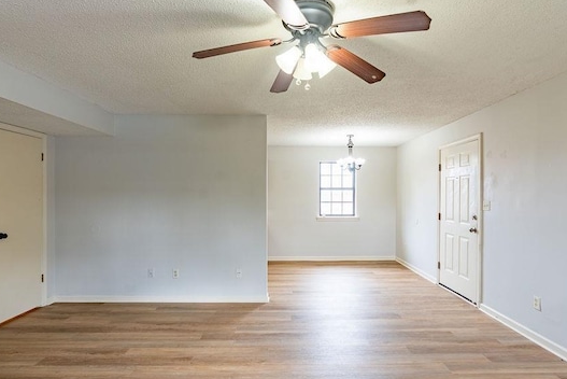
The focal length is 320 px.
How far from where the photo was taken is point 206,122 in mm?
4234

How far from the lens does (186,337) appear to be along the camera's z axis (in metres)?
3.13

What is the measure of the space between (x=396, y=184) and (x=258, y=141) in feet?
12.4

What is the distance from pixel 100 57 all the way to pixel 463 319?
4266mm

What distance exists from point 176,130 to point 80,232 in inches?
70.5

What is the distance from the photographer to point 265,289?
4153mm

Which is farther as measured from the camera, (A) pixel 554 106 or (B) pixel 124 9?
(A) pixel 554 106

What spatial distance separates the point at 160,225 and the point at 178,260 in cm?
50

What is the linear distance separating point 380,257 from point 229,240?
3.82 metres

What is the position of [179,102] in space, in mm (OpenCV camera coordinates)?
(-1153, -957, 3663)

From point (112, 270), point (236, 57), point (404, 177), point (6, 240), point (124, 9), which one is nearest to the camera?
point (124, 9)

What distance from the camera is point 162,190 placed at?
423 cm

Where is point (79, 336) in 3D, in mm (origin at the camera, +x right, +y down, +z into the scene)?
(-1994, 1440, 3190)

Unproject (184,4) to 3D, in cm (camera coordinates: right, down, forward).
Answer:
(-54, -100, 181)

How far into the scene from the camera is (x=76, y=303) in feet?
13.6

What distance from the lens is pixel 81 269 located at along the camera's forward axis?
13.8ft

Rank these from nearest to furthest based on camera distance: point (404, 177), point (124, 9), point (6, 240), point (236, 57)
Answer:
point (124, 9) → point (236, 57) → point (6, 240) → point (404, 177)

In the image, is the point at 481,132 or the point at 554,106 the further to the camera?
the point at 481,132

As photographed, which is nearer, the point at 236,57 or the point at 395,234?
the point at 236,57

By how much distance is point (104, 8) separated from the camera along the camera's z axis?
1853mm

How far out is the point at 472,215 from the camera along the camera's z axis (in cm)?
395

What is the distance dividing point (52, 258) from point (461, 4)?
196 inches

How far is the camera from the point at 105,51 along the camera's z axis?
7.81ft
